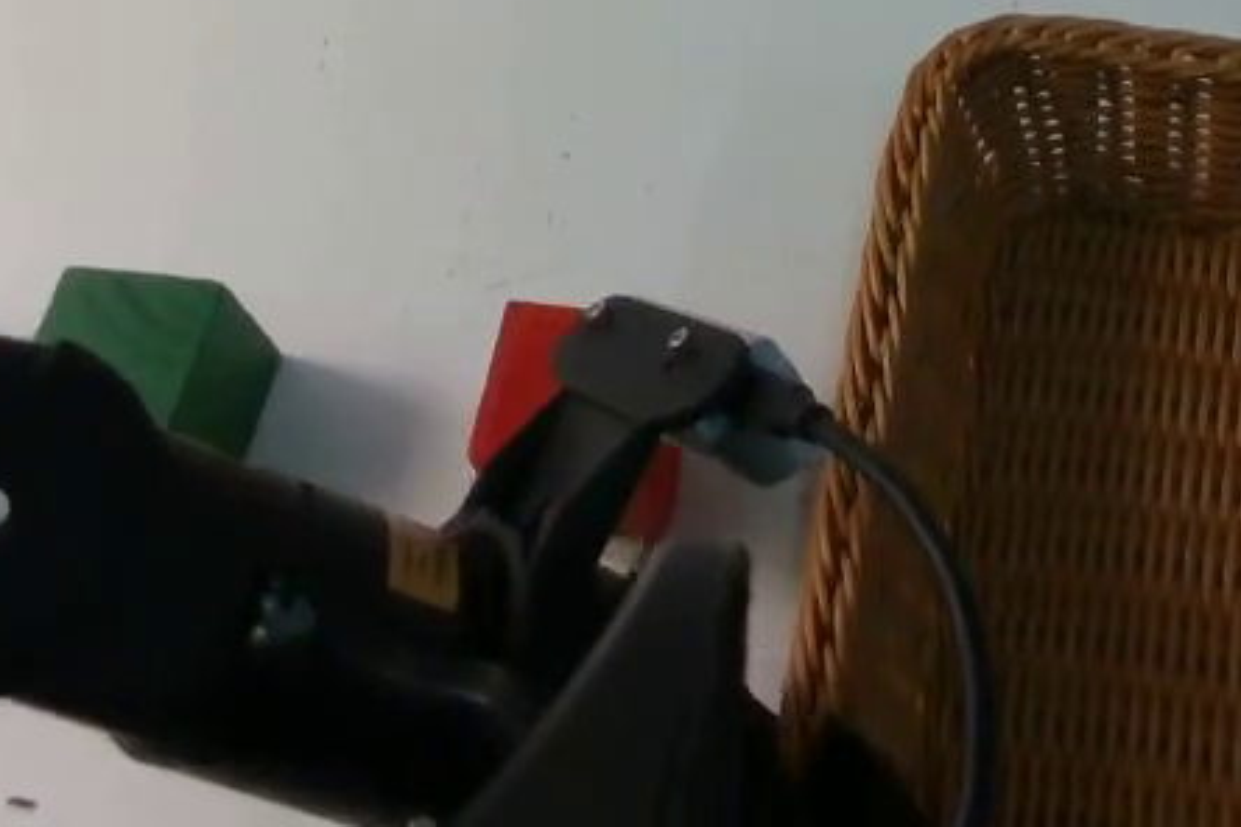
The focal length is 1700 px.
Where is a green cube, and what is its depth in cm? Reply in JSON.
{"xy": [157, 356], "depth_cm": 48.4}
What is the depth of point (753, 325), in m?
0.536
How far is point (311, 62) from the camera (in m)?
0.602
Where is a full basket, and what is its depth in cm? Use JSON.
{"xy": [1239, 434], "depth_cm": 50.1}
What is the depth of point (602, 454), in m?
0.373
